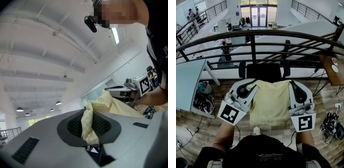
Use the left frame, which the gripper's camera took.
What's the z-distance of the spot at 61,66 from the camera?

107 in

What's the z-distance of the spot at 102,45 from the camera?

90 in

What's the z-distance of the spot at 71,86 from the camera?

188 in

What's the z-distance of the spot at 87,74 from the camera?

146 in

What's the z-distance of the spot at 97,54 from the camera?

110 in

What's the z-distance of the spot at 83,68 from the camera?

146 in

